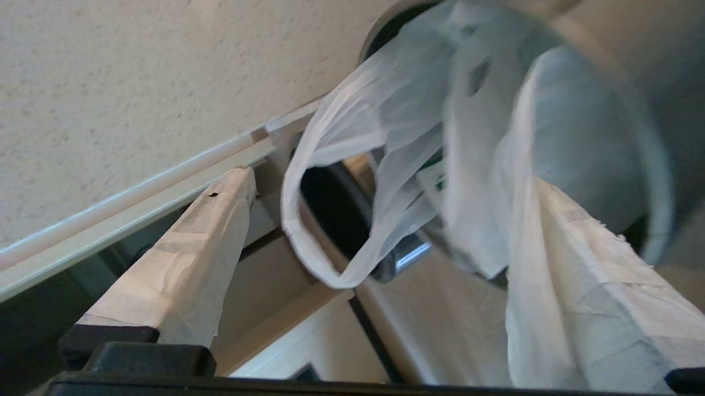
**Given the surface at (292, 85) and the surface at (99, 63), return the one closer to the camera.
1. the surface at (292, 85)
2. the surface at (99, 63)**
2. the surface at (99, 63)

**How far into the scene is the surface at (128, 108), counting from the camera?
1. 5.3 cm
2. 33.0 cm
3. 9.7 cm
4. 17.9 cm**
2. 33.0 cm

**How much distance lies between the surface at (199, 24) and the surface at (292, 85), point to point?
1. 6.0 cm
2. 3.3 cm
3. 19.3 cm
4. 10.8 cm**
4. 10.8 cm

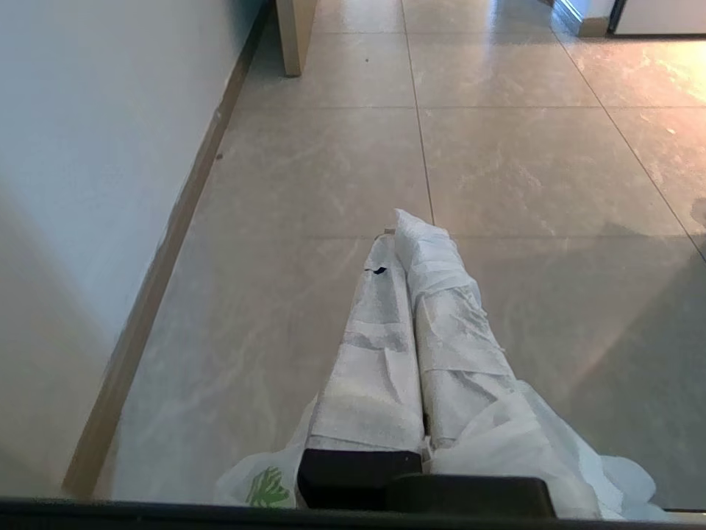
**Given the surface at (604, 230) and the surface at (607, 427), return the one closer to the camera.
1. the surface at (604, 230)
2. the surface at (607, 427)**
2. the surface at (607, 427)

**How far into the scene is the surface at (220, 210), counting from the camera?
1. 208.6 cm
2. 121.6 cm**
2. 121.6 cm

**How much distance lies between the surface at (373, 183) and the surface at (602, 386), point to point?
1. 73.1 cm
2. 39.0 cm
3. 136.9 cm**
1. 73.1 cm

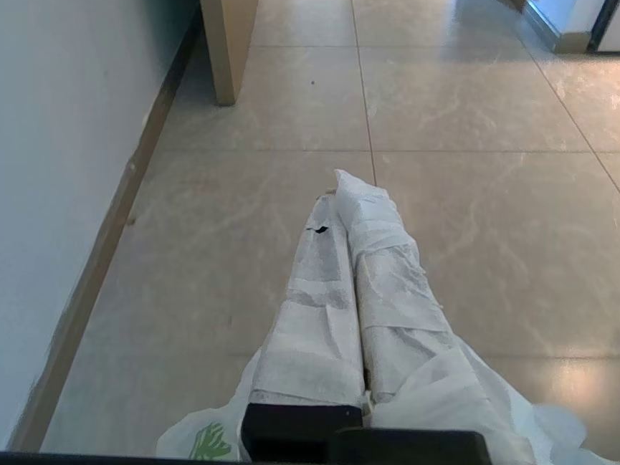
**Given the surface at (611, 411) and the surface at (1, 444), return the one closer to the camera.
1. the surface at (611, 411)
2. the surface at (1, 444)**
2. the surface at (1, 444)

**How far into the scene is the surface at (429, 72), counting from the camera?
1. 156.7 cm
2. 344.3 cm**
1. 156.7 cm

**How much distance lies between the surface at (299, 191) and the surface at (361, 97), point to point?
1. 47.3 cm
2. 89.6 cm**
1. 47.3 cm

